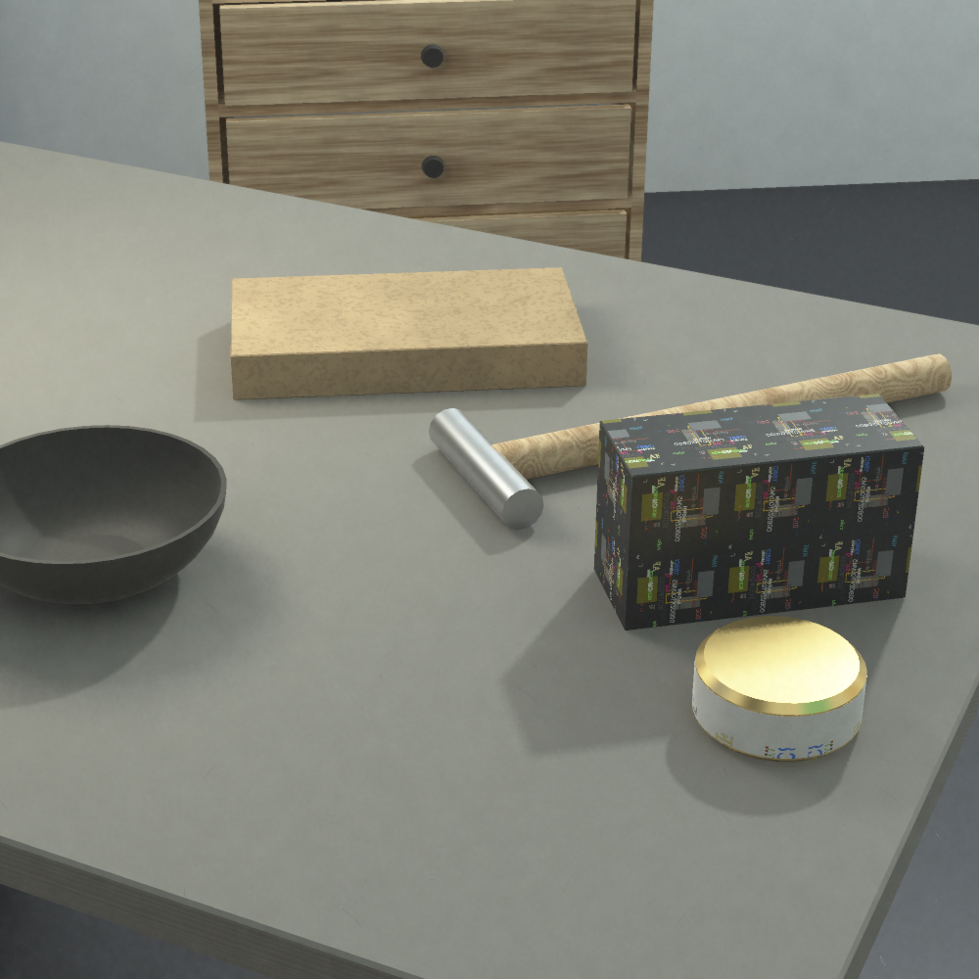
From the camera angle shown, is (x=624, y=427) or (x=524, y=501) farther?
(x=524, y=501)

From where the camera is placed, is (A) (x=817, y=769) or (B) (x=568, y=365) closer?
(A) (x=817, y=769)

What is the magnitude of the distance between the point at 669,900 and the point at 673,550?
0.228 metres

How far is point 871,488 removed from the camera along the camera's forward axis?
1102 millimetres

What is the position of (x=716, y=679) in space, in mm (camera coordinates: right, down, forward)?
(111, 93, 1013)

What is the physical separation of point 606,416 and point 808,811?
0.410 metres

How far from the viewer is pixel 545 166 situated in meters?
2.555

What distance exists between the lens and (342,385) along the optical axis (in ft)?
4.421

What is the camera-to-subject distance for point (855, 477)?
3.598 feet

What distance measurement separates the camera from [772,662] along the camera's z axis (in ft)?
3.367

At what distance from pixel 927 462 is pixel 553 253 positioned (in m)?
0.393

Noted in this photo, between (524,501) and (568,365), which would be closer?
(524,501)

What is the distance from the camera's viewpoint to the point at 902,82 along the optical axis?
3.741 metres

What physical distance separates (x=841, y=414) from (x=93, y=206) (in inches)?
29.08

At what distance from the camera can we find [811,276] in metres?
3.456

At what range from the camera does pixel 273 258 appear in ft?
5.075

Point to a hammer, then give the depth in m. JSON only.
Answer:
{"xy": [580, 444], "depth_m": 1.252}

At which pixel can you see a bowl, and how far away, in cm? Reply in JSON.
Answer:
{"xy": [103, 511], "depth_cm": 120.1}

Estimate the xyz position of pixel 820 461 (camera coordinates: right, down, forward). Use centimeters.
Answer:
(17.4, -1.5, 108.7)
